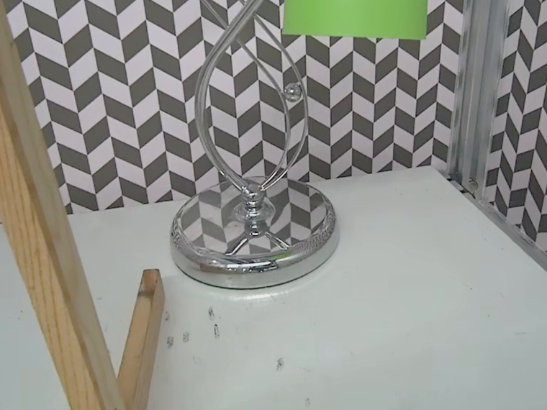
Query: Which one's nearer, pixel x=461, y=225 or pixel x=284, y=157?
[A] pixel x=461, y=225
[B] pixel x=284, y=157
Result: A
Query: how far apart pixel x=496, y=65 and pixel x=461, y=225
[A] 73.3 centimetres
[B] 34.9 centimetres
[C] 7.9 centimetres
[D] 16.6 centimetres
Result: D
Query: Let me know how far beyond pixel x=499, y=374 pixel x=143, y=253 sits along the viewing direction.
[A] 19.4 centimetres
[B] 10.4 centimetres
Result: B
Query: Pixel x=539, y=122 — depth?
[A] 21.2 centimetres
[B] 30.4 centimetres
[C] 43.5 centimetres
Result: C
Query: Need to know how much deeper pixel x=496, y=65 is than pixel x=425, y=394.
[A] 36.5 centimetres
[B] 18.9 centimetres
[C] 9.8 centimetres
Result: B
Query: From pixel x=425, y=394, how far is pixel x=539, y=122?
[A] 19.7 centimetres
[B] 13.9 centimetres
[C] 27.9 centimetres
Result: C
